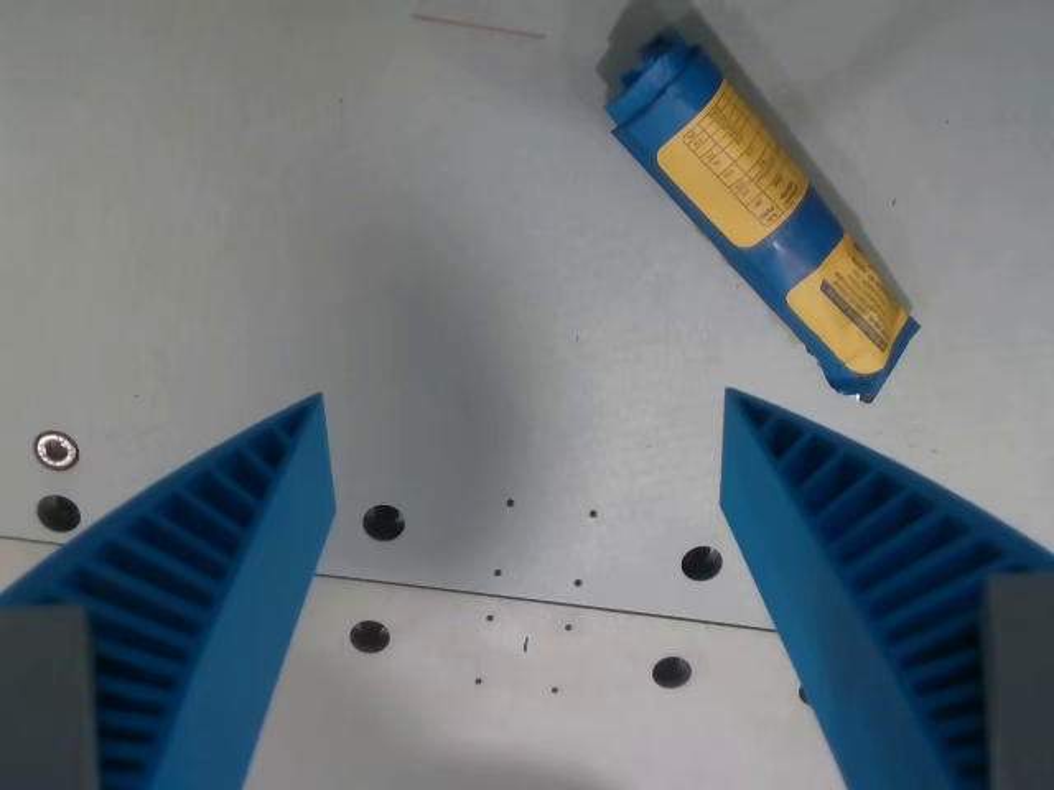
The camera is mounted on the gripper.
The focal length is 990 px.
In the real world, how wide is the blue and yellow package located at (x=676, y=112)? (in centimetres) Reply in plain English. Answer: From the image, the width of the blue and yellow package located at (x=676, y=112) is estimated at 3.8 cm.
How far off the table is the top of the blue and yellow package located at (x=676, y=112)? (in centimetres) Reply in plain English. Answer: The top of the blue and yellow package located at (x=676, y=112) is 3.0 cm above the table.
